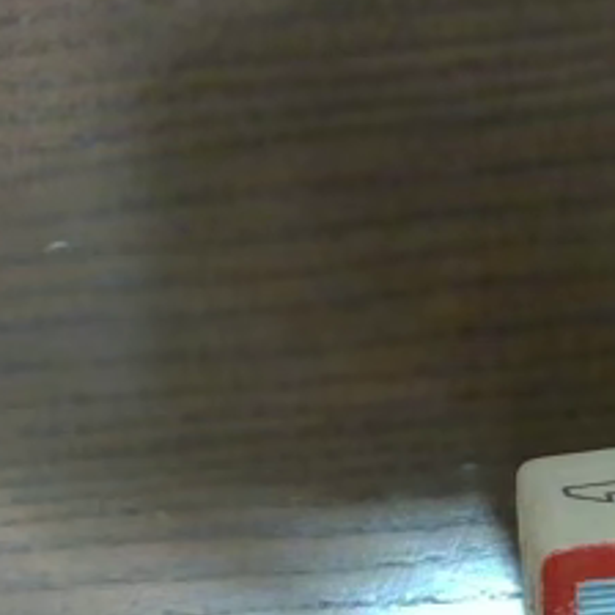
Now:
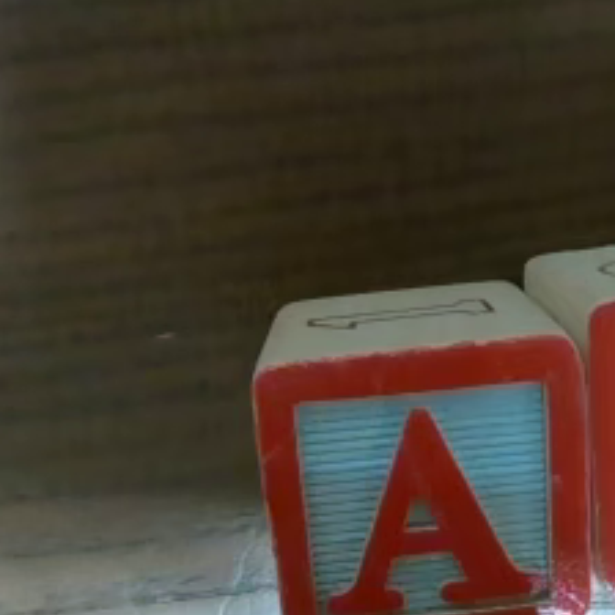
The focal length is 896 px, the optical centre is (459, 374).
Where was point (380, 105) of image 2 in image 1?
out of view
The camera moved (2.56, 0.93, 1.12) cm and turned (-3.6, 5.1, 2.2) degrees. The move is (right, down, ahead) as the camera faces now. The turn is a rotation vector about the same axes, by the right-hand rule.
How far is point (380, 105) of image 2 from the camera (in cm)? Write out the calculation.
Match in image 1: out of view, so can't triangulate
Depth by eye ≈ 10.2 cm
